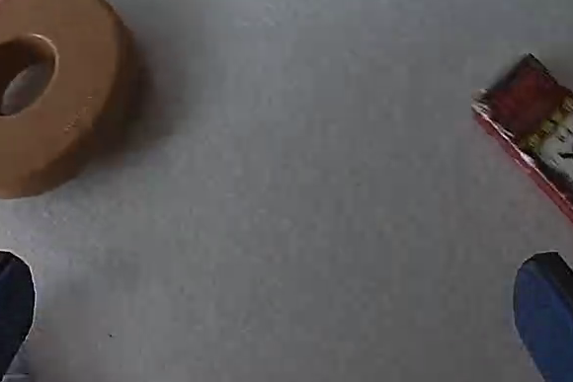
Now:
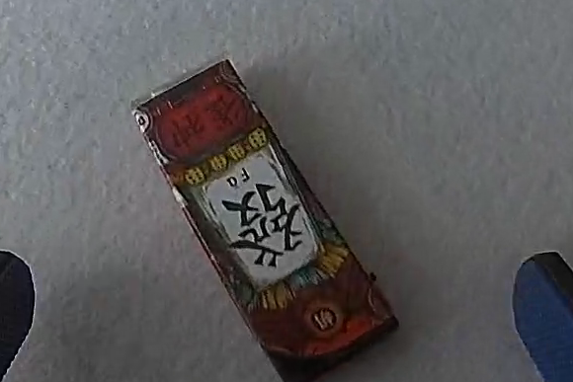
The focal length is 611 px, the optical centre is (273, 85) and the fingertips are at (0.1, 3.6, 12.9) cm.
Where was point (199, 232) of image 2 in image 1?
[548, 179]
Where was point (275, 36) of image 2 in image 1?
[550, 27]
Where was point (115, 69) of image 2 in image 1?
[435, 78]
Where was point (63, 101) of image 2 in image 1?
[401, 111]
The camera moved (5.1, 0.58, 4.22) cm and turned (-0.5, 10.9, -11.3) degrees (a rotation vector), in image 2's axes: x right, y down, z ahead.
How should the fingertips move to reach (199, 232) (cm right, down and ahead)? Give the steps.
In image 1: (548, 179)
Lens distortion: too large to triangulate
Depth by eye: about 11.4 cm
Right of the camera = (x - centre x) * depth / focal length = (199 - 273) * 11.4 / 611 = -1.4 cm
Down from the camera = (y - centre y) * depth / focal length = (232 - 85) * 11.4 / 611 = 2.7 cm
From the fingertips = (right, down, depth) - fingertips = (-1.4, 2.7, 11.4) - (0.1, 3.6, 12.9) = (-1.5, -0.9, -1.5) cm
Is that point where the fingertips would close? maybe
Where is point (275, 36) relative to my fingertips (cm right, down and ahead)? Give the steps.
In image 1: (550, 27)
Lens distortion: too large to triangulate
Depth by eye: about 14.3 cm
Right of the camera = (x - centre x) * depth / focal length = (275 - 273) * 14.3 / 611 = 0.0 cm
Down from the camera = (y - centre y) * depth / focal length = (36 - 85) * 14.3 / 611 = -1.1 cm
From the fingertips = (right, down, depth) - fingertips = (0.0, -1.1, 14.3) - (0.1, 3.6, 12.9) = (-0.1, -4.7, 1.4) cm
Is that point where the fingertips would close? no
